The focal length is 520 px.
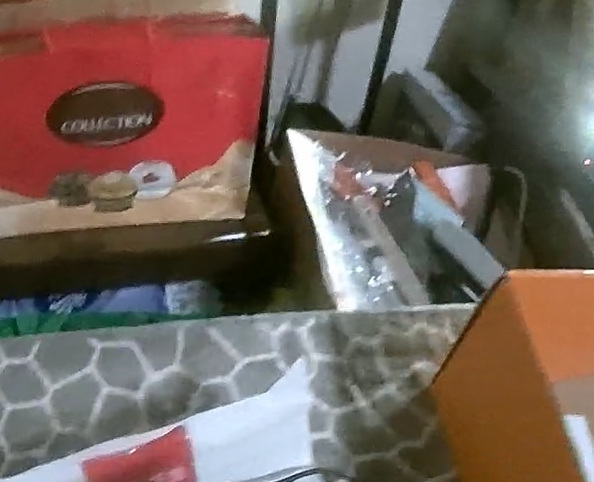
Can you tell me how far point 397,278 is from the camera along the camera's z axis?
600 millimetres

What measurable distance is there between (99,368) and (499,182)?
698 millimetres

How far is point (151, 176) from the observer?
1.860 ft

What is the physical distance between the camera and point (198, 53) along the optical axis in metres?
0.483

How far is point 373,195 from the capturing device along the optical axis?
70.7cm

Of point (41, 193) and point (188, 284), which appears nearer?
point (41, 193)

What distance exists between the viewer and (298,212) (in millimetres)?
631

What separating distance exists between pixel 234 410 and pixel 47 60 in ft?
1.290

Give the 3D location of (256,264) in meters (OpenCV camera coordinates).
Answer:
(-0.053, 0.030, 0.675)

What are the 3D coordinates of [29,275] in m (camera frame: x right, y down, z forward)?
(-0.315, 0.032, 0.560)

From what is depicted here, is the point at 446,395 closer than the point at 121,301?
Yes

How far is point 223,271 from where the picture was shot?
2.178 ft

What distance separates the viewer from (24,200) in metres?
0.529

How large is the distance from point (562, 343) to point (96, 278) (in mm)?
520

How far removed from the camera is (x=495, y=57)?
3.057ft

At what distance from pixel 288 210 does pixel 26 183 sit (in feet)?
1.043

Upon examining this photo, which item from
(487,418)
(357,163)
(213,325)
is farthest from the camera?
(357,163)

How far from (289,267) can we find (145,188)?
205 mm

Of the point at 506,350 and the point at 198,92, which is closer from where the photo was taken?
the point at 506,350

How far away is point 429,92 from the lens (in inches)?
37.38

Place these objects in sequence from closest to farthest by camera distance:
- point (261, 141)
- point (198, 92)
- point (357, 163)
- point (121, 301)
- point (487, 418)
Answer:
point (487, 418) → point (198, 92) → point (121, 301) → point (357, 163) → point (261, 141)

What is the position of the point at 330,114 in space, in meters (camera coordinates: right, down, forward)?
(0.065, -0.232, 0.938)

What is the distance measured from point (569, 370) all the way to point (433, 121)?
69.9cm
